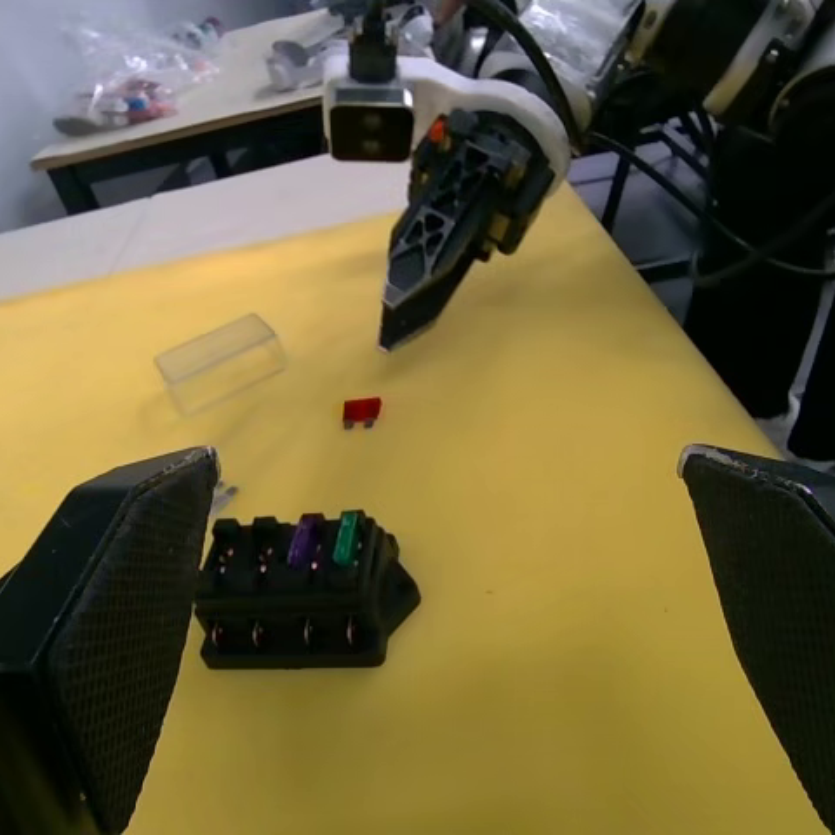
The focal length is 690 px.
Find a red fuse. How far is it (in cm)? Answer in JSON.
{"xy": [364, 413], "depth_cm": 31.3}
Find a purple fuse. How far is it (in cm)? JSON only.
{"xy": [307, 538], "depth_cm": 22.3}
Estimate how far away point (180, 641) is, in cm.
8.5
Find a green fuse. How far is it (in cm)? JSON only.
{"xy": [345, 555], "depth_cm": 21.0}
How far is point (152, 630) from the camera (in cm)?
7.5
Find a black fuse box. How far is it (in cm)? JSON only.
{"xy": [313, 592], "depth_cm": 20.8}
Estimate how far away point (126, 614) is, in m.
0.069
